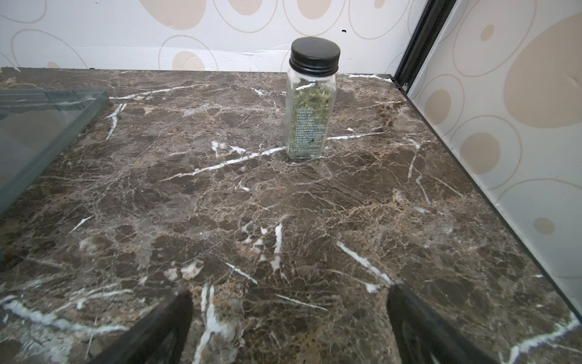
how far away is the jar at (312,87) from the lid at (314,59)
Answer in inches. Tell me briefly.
Around 0.8 inches, point to point.

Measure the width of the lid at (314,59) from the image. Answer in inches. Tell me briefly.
The lid at (314,59): about 1.5 inches.

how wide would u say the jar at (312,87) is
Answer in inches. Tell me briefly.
Around 1.8 inches across.

